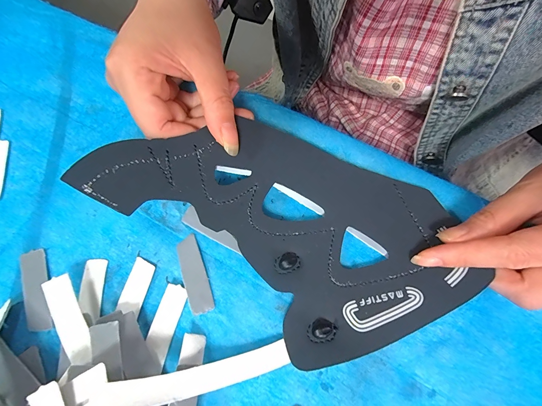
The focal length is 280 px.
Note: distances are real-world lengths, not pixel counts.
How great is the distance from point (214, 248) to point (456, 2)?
0.206 m

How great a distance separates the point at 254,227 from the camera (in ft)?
0.560

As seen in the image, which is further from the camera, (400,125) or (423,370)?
(400,125)

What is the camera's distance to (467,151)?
0.719 ft

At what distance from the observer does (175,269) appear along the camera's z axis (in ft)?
0.567

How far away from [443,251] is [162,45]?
200mm

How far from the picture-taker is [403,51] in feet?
0.638

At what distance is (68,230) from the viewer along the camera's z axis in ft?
0.579

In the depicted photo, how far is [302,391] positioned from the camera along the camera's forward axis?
0.150 metres

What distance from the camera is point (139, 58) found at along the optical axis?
0.155 m

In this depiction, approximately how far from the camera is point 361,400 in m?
0.148

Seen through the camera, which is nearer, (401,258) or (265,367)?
(265,367)

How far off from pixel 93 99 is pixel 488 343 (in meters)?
0.313

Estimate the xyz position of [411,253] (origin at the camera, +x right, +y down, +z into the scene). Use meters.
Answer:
(0.088, 0.032, 0.175)

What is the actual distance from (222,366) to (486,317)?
0.506 feet

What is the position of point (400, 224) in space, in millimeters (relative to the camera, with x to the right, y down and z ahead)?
(84, 14, 182)

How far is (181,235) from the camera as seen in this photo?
18.0cm

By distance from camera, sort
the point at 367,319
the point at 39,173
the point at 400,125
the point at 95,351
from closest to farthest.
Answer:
the point at 95,351
the point at 367,319
the point at 39,173
the point at 400,125

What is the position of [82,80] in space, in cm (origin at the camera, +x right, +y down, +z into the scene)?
(-15.0, -9.7, 22.2)

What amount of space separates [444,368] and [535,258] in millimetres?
75

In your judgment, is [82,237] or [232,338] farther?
[82,237]

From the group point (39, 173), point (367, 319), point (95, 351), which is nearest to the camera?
point (95, 351)

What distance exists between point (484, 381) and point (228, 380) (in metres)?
0.136
